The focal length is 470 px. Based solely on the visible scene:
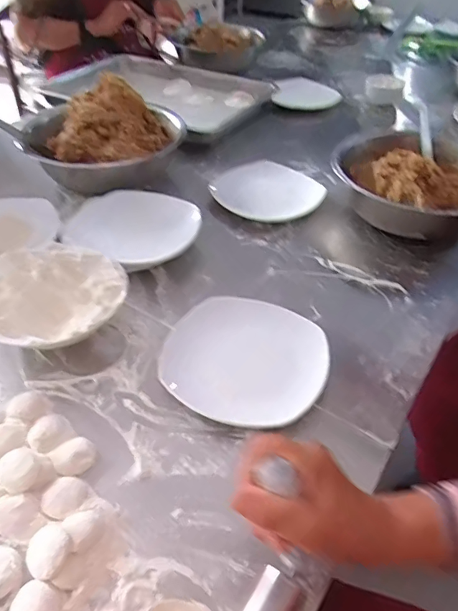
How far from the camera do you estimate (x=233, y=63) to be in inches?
51.71

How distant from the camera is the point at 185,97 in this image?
120.2 centimetres

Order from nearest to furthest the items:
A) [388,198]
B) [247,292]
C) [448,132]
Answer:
[247,292] → [388,198] → [448,132]

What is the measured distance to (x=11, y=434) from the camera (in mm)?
462

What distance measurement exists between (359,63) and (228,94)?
1.846ft

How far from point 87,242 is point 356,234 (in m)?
0.418

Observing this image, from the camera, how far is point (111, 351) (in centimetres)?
55.6

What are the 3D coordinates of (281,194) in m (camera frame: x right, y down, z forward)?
(0.091, -0.191, 0.809)

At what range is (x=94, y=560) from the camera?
384mm

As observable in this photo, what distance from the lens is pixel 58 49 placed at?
133.4 centimetres

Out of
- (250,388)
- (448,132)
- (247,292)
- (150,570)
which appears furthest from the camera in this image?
(448,132)

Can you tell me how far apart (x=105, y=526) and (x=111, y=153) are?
23.25 inches

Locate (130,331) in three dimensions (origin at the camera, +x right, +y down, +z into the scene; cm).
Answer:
(-12.2, 3.2, 58.1)

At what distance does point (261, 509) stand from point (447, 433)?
529 millimetres

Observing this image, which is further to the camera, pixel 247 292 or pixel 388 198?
pixel 388 198

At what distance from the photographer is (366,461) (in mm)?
466

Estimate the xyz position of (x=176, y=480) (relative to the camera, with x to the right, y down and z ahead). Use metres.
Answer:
(-0.049, 0.164, 0.441)

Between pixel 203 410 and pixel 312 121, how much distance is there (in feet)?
2.763

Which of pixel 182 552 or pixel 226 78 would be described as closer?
pixel 182 552

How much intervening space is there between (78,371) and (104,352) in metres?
0.038

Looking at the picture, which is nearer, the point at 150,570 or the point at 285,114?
the point at 150,570

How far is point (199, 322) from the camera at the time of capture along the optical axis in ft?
1.911

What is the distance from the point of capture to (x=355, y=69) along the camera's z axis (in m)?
1.478
